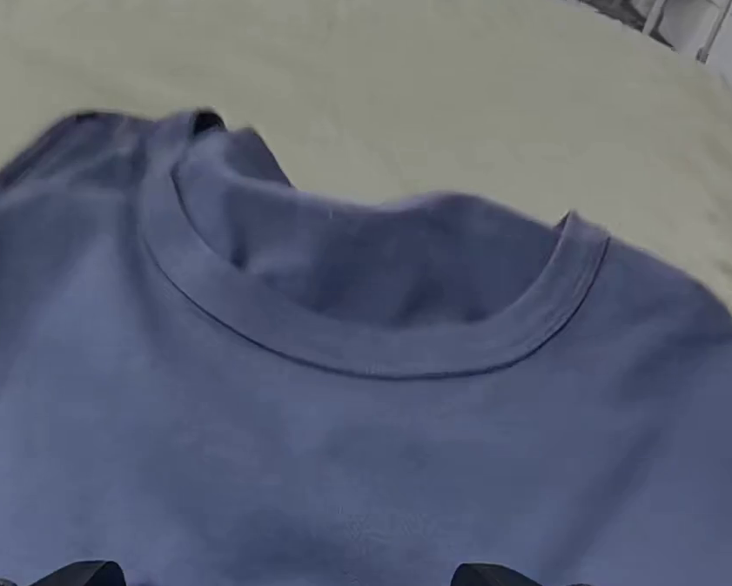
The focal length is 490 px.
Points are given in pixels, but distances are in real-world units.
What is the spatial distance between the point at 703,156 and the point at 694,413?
11.62 inches

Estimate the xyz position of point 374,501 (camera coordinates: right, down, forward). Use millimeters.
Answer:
(4, 59, 134)

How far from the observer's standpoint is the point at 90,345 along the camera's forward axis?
146mm

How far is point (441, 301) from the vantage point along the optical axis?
0.184 m

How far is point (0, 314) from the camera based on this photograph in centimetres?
14.5

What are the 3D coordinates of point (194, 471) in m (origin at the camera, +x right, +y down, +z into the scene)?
(-0.048, 0.050, 0.127)

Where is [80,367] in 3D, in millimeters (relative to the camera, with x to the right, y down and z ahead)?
(-92, 23, 141)

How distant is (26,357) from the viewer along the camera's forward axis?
0.458 ft

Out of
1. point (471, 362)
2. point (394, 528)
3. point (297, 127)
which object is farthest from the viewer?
point (297, 127)

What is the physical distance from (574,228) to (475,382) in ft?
0.278

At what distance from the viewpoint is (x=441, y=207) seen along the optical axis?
177 millimetres

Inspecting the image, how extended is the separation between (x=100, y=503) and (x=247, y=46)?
283mm

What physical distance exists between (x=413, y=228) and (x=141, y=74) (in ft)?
0.622

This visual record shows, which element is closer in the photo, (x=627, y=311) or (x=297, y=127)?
(x=627, y=311)

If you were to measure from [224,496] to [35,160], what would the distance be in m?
0.183

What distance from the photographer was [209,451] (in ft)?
0.435

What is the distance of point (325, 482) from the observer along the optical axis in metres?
0.134

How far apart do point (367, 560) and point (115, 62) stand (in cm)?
29.7

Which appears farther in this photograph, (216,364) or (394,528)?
(216,364)

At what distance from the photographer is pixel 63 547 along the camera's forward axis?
0.344 feet

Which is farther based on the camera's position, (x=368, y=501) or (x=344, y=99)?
(x=344, y=99)

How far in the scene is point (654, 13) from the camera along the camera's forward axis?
303.4 centimetres

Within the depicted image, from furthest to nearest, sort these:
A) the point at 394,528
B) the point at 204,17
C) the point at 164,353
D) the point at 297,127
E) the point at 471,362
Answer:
the point at 204,17 > the point at 297,127 > the point at 471,362 > the point at 164,353 > the point at 394,528
